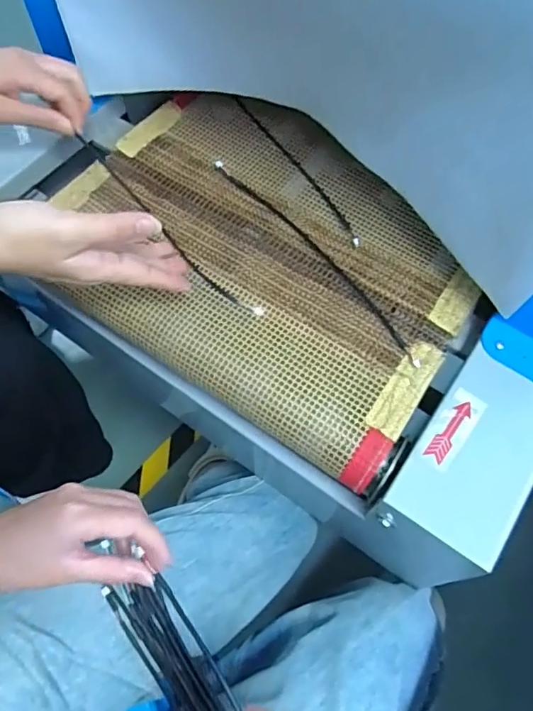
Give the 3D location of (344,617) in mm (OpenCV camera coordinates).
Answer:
(70, 236, 477)

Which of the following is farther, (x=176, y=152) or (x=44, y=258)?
(x=176, y=152)

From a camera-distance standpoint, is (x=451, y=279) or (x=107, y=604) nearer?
(x=107, y=604)

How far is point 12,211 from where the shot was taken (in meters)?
0.334

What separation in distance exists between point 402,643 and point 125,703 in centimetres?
24.0

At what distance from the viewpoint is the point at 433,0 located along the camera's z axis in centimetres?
32.6

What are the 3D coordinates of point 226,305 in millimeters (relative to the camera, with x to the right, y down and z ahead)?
(-35, -43, 459)

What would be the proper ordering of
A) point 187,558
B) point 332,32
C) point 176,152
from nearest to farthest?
point 332,32
point 187,558
point 176,152

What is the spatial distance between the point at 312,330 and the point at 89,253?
0.633 ft

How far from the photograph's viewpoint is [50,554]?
1.040 ft

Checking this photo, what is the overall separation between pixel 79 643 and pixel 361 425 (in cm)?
27.6

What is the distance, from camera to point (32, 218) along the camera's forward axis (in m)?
0.337

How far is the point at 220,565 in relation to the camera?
19.22 inches

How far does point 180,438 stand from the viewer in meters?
1.024

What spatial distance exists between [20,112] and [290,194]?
0.852 feet

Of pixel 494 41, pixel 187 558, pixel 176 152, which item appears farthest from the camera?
pixel 176 152

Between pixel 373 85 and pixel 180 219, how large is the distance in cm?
20.9

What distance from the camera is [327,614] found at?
489 mm

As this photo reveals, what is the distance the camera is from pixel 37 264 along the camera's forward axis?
0.351 m

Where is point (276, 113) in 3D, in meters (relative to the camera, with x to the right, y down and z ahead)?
(0.010, -0.243, 0.532)

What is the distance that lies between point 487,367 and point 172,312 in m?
0.270

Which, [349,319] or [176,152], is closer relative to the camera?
[349,319]

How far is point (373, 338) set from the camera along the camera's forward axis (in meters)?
0.455
